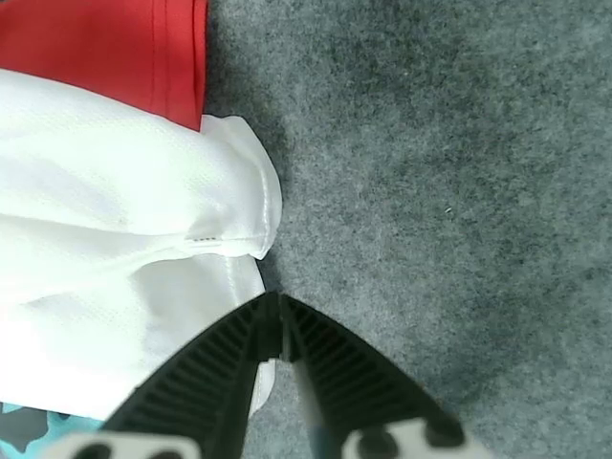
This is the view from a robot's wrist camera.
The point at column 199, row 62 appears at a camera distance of 19cm.
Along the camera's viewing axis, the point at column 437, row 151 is 22cm out.
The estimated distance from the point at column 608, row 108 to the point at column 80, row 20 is 24cm.
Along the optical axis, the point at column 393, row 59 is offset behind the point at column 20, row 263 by 7cm.
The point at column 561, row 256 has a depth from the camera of 23cm.
